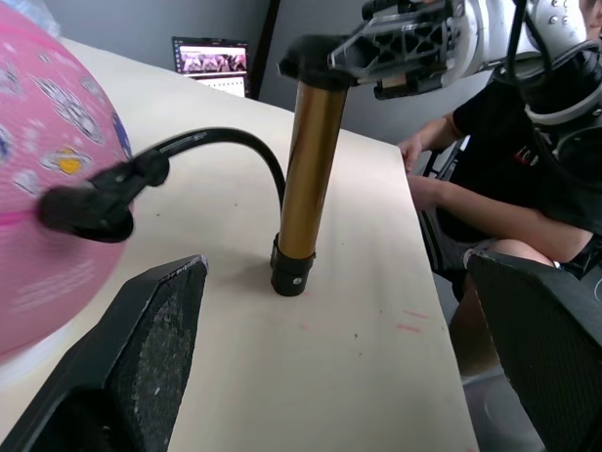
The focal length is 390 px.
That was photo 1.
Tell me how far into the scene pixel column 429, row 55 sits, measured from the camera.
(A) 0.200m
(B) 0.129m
(A) 0.200m

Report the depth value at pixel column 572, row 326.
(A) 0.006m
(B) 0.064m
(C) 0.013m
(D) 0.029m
(B) 0.064m

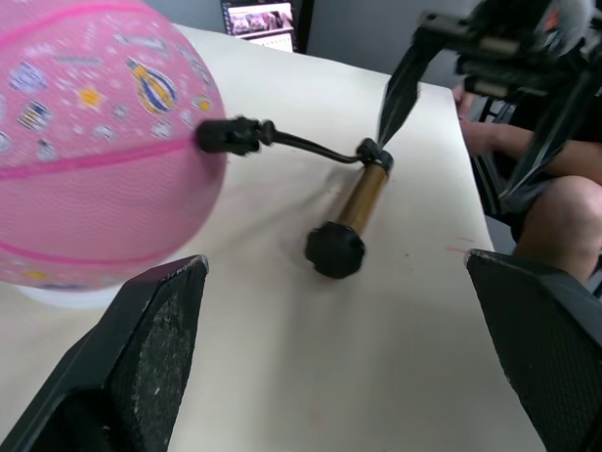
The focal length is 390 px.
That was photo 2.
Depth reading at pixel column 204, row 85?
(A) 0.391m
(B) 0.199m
(B) 0.199m

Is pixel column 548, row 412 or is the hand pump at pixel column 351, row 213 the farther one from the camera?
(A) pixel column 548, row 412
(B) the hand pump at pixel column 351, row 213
(B) the hand pump at pixel column 351, row 213

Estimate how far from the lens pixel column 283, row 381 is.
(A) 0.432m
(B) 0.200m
(B) 0.200m

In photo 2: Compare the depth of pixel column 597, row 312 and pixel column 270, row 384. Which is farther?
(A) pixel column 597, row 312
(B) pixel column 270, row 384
(B) pixel column 270, row 384

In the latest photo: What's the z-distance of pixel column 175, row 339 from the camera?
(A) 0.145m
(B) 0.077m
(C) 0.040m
(B) 0.077m

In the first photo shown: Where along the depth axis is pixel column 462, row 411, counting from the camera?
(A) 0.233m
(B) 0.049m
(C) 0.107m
(A) 0.233m

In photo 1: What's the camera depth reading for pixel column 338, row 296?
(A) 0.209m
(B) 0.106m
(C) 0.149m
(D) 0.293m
(D) 0.293m

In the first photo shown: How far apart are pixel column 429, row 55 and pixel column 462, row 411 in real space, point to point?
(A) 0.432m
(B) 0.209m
(B) 0.209m

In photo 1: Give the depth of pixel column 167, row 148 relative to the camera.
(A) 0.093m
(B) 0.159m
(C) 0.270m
(B) 0.159m

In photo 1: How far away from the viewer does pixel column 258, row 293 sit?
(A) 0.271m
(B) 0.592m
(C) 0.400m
(A) 0.271m

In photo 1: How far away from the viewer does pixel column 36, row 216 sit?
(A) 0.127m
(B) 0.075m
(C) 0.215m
(A) 0.127m

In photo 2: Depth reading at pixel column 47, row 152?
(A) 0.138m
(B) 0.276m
(A) 0.138m

